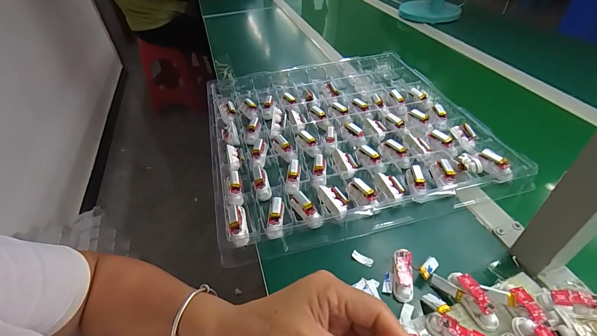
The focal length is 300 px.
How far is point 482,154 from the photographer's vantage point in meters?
0.47

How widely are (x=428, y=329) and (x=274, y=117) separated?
410 millimetres

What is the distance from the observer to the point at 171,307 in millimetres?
254

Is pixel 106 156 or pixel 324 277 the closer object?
pixel 324 277

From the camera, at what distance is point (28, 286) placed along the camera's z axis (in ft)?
0.77

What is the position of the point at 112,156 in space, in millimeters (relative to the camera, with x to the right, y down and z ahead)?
(-1026, -64, 1656)

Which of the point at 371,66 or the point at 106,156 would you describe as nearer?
the point at 371,66

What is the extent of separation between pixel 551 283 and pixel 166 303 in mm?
413

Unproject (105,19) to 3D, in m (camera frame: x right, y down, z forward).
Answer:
(-1.483, -1.136, 2.304)

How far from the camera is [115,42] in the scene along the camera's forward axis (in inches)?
92.48

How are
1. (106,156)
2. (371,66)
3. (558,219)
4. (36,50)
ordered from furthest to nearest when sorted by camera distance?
(106,156) → (36,50) → (371,66) → (558,219)

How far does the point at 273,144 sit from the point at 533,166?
400mm

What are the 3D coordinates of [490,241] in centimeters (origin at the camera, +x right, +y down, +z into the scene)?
(24.9, 9.5, 39.0)

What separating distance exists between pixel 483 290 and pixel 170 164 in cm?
177.1

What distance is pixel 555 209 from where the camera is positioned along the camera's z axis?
1.018 ft

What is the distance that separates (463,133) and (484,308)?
30.2cm

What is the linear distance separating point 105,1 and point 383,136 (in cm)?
256.9

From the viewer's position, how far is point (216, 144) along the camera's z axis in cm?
52.1

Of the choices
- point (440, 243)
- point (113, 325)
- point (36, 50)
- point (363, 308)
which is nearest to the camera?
point (363, 308)

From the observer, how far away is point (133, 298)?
10.99 inches

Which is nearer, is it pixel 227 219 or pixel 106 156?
pixel 227 219

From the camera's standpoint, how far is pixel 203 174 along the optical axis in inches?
66.63

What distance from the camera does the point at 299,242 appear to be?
39.5 centimetres
